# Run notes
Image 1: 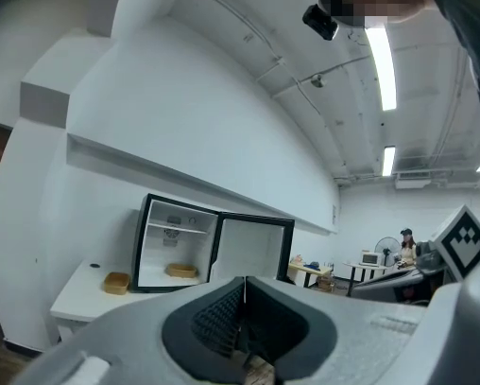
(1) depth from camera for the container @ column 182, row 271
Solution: About 0.74m.
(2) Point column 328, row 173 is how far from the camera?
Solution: About 3.41m.
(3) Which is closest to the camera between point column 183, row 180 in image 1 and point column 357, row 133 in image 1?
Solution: Point column 183, row 180 in image 1.
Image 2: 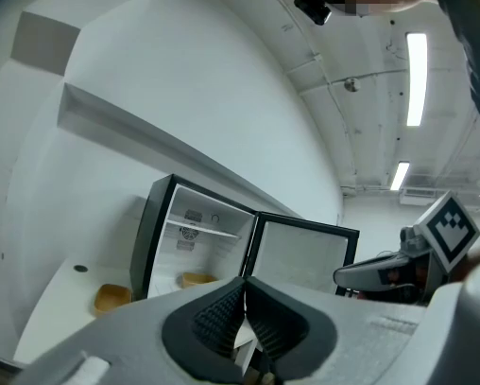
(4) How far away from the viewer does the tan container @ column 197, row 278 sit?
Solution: About 0.61m.
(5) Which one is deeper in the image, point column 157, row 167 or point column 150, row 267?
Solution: Point column 157, row 167.
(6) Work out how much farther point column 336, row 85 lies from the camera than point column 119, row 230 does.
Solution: About 0.90m.
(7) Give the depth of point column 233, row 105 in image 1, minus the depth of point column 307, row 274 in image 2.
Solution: 0.94m.
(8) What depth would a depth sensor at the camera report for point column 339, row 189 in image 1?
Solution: About 4.24m.
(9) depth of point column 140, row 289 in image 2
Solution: About 0.33m.
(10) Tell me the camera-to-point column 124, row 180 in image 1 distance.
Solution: About 0.86m.
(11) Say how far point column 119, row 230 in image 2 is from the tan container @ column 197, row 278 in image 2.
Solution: About 0.47m.
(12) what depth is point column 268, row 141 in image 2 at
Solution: About 1.20m.
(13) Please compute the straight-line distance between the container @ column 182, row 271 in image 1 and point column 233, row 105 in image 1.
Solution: About 1.55m.
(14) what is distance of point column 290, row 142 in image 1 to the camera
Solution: About 2.14m.
